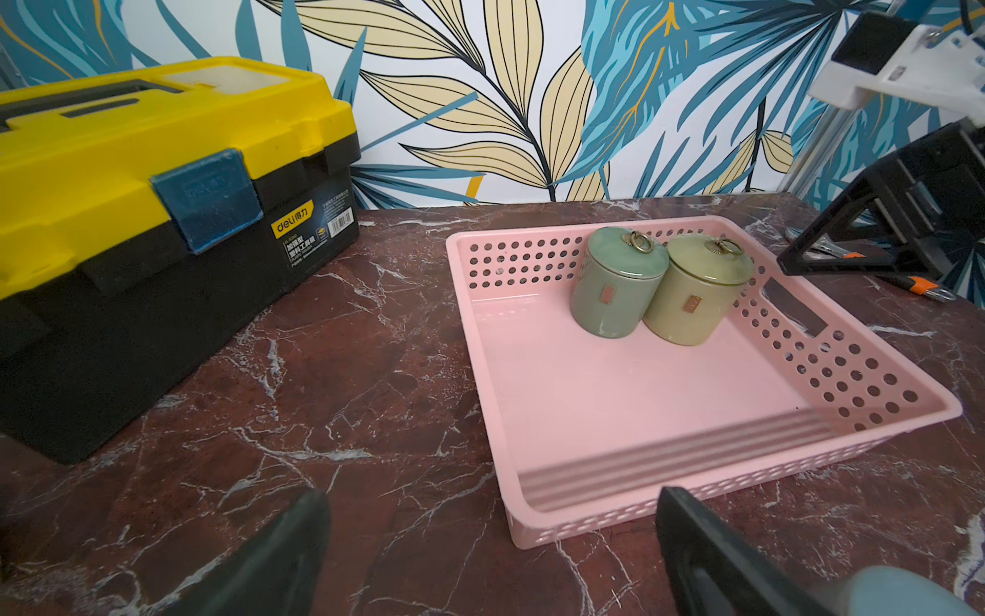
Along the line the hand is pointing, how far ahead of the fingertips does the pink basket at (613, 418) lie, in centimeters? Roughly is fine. 17 centimetres.
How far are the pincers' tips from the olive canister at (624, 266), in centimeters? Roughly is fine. 27 centimetres.
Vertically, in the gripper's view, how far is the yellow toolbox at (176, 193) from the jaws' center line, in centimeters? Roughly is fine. 4 centimetres up.
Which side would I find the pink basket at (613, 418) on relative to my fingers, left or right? Right.
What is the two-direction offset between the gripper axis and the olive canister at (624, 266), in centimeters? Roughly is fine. 12 centimetres right, 3 centimetres down.
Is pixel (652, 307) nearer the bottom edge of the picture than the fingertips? No.
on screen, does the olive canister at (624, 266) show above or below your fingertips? Above.
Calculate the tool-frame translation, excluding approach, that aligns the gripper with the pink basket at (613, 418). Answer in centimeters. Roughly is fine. 11 centimetres right, 14 centimetres down.
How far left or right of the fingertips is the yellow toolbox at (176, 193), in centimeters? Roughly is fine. 22 centimetres left.
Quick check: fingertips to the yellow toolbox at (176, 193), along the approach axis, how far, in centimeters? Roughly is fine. 19 centimetres.
